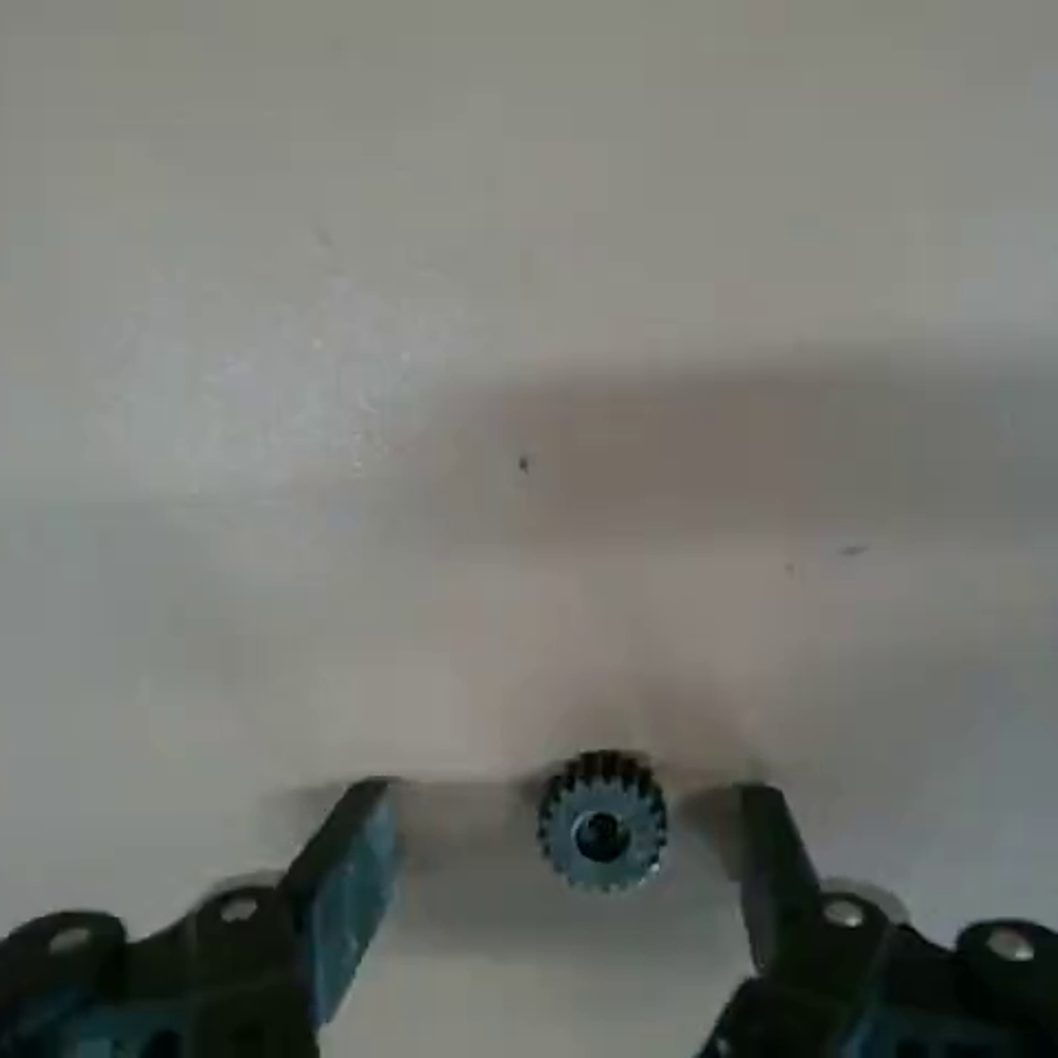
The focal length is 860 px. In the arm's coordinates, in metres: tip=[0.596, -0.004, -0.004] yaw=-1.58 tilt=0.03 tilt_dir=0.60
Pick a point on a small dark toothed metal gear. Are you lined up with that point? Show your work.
Small dark toothed metal gear: pixel (602, 823)
Spot straight below the gripper: (566, 818)
Gap right in the image ≈ 0.007 m
Gap up in the image ≈ 0.003 m
Image right, in the arm's axes = (cos(yaw), sin(yaw)) = (cos(-1.58), sin(-1.58)) = (-0.009, -1.000)
Image up, in the arm's axes = (-sin(yaw), cos(yaw)) = (1.000, -0.009)
Move = gap right · image right + gap up · image up = 0.007 · (-0.009, -1.000) + 0.003 · (1.000, -0.009) = (0.003, -0.007) m
New position = tip + move = (0.596, -0.004) + (0.003, -0.007) = (0.599, -0.011) m
Length of the move = √(0.003² + (-0.007)²) = 0.008 m
Lined up (within 0.02 m)? 0.008 < 0.02, so yes
